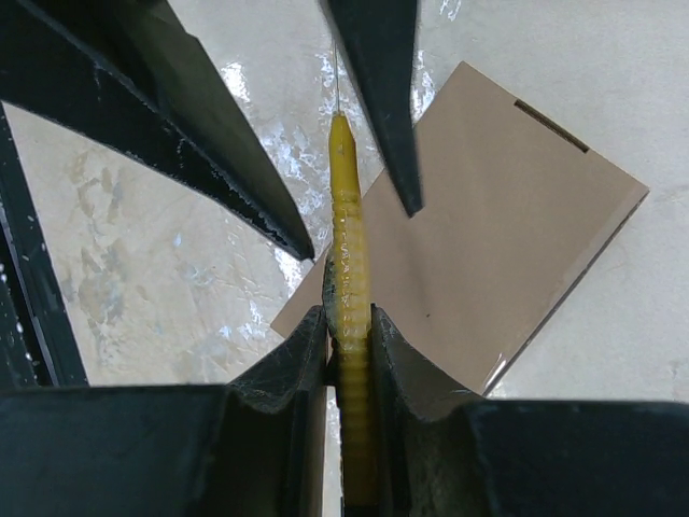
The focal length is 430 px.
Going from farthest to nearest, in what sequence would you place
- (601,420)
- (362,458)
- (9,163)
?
1. (9,163)
2. (362,458)
3. (601,420)

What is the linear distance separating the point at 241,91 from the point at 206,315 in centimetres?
16.5

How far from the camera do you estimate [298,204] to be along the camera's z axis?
30.1cm

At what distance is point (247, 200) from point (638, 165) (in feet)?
0.890

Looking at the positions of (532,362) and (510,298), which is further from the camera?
(532,362)

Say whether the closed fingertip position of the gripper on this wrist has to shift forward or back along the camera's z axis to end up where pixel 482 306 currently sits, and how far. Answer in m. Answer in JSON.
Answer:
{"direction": "forward", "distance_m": 0.104}

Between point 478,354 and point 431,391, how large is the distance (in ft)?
0.625

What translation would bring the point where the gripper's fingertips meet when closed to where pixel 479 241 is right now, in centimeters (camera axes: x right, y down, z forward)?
(7.7, -3.2, 10.3)

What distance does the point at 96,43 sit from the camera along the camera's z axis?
64mm

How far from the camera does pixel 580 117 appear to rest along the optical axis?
0.894 feet

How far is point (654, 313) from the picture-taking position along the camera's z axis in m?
0.270

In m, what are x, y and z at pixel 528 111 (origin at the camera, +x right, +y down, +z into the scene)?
(0.102, -0.090, 0.245)

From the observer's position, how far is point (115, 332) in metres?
0.326

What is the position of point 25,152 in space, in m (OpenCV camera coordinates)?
(-0.259, -0.089, 0.331)

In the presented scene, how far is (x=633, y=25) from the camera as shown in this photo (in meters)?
0.266

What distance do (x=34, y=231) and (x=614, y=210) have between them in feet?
1.356

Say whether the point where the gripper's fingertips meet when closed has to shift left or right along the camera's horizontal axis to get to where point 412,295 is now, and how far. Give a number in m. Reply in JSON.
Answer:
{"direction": "right", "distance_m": 0.038}

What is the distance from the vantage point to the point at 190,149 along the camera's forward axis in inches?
3.39

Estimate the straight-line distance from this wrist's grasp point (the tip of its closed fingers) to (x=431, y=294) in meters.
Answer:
0.119

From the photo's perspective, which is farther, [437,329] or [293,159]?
[293,159]

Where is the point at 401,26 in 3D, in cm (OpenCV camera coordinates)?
(0.9, -4.4, 7.8)

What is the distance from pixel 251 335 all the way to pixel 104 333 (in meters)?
0.120

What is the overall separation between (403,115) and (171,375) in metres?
0.295

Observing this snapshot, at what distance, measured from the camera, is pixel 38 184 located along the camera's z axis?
0.330 metres

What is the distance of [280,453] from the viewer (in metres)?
0.050

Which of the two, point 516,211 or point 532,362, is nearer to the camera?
point 516,211

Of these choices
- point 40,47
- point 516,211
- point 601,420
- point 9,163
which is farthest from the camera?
point 9,163
